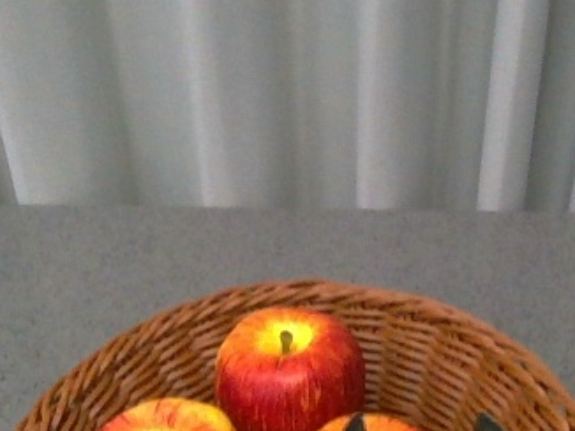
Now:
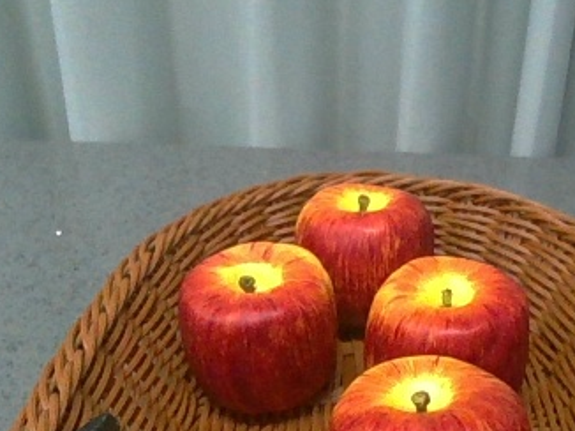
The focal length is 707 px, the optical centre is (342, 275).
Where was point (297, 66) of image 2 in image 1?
[248, 124]
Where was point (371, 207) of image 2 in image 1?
[293, 346]
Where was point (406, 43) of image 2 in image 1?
[361, 99]
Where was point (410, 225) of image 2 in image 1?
[332, 371]
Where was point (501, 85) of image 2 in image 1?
[465, 137]
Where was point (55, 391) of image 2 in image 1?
out of view
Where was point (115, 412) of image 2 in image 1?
out of view
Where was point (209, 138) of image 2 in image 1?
[162, 196]
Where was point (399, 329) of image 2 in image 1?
out of view
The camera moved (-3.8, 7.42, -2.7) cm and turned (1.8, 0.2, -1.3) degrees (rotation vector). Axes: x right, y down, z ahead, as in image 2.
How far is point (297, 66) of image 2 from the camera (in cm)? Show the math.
Match in image 1: (248, 124)
Lens distortion: small
Corrected for the turn = (248, 124) rotated by (-1.8, -0.2, 1.3) degrees = (249, 145)
Parallax in y = 145 − 66 = 79 px
Pixels from centre = 145 − 275 = -130 px
Depth = (focal length × move down − pixels from centre × move ahead) ÷ parallax = (707 × 7.42 − (-130) × (-2.7)) ÷ 79 = (5245.94 − 351) ÷ 79 = 4894.94 ÷ 79 = 62.0 cm
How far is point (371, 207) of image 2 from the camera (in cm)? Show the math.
Match in image 1: (293, 346)
Lens distortion: small
Corrected for the turn = (293, 346) rotated by (-1.8, -0.2, 1.3) degrees = (288, 367)
Parallax in y = 367 − 207 = 160 px
Pixels from centre = 367 − 275 = 92 px
Depth = (focal length × move down − pixels from centre × move ahead) ÷ parallax = (707 × 7.42 − 92 × (-2.7)) ÷ 160 = (5245.94 − (-248.4)) ÷ 160 = 5494.34 ÷ 160 = 34.3 cm
